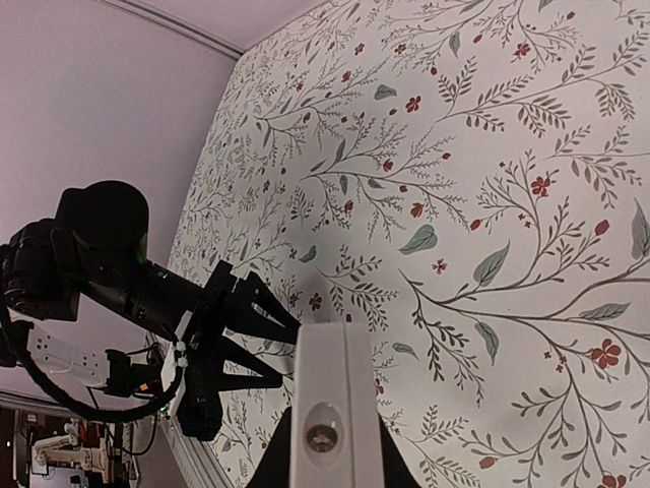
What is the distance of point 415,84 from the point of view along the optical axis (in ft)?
0.93

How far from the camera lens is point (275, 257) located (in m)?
0.39

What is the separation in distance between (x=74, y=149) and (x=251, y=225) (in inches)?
20.95

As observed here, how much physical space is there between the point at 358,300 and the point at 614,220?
0.20 m

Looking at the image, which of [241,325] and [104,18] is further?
[104,18]

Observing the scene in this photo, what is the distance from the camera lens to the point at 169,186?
2.551 feet

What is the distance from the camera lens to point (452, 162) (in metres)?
0.24

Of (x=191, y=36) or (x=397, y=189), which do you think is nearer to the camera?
(x=397, y=189)

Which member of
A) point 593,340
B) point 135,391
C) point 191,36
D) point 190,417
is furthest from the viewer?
point 191,36

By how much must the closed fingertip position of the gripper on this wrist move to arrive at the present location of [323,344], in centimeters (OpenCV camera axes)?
(-0.2, -3.4, -2.9)

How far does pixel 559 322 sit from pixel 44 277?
36.2cm

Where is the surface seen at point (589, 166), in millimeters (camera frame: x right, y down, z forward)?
(155, -45, 160)

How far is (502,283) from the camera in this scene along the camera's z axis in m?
0.19

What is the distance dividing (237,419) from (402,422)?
0.25 meters

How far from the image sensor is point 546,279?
0.17m

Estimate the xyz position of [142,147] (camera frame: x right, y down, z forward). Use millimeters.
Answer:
(-436, -225, 722)

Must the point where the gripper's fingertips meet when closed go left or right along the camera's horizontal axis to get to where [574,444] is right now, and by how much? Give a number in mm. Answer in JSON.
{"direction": "right", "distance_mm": 131}

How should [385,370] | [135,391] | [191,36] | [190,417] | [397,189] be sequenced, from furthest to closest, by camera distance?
[191,36] → [135,391] → [397,189] → [385,370] → [190,417]

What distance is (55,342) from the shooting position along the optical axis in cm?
41.5

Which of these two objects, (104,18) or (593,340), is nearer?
(593,340)

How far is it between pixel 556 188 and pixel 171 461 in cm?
72.3

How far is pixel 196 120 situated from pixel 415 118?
67.9cm

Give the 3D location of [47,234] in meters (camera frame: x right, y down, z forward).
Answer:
(-0.239, -0.007, 0.230)

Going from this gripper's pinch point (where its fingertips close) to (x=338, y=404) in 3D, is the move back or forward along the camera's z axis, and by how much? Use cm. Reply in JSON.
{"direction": "back", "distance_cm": 3.9}

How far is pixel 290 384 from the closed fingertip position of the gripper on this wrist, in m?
0.24

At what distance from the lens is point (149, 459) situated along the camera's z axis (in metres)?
0.65

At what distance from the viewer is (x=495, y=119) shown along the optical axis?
217 mm
